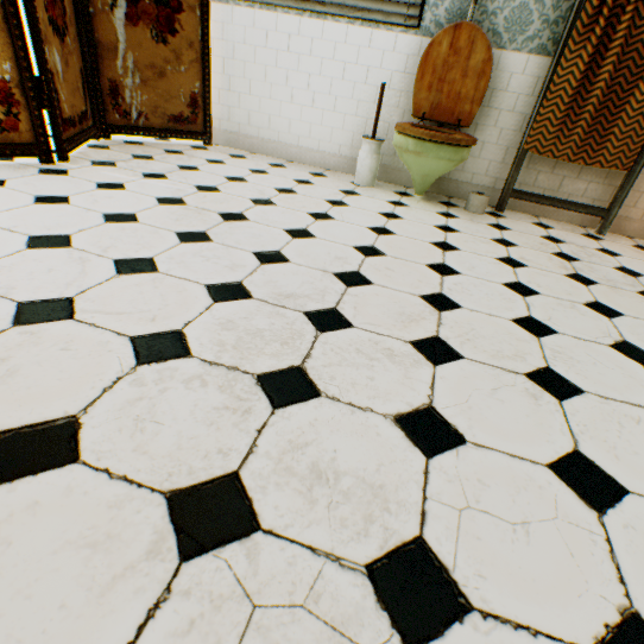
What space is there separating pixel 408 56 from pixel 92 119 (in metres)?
2.73

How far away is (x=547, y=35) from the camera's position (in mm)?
2976

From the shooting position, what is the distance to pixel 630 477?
0.96 meters

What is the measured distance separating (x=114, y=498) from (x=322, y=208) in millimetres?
2300

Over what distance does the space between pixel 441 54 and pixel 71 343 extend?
3.42 meters

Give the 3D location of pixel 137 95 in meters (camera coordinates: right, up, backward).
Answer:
(-1.64, 2.00, -3.52)

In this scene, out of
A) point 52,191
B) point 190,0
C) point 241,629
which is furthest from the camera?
point 190,0

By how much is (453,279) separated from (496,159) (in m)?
2.16

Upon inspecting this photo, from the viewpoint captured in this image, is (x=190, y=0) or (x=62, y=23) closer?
(x=62, y=23)

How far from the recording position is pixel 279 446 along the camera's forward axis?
905 mm

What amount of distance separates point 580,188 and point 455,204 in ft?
3.61

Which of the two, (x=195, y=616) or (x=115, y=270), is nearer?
(x=195, y=616)

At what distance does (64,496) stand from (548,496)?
1.05 meters

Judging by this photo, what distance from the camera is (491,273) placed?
6.87 ft

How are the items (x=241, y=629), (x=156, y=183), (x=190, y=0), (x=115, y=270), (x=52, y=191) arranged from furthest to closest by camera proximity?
1. (x=190, y=0)
2. (x=156, y=183)
3. (x=52, y=191)
4. (x=115, y=270)
5. (x=241, y=629)

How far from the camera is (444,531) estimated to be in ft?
2.53

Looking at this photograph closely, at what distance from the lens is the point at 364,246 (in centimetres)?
217

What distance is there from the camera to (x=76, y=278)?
1.43 m

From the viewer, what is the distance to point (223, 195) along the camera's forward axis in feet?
8.58

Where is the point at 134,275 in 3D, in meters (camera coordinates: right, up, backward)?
(-0.73, 0.18, -1.52)

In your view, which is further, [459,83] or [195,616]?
[459,83]

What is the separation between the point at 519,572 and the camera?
718 mm

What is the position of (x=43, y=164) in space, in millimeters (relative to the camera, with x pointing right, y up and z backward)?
(-1816, 1023, -2592)
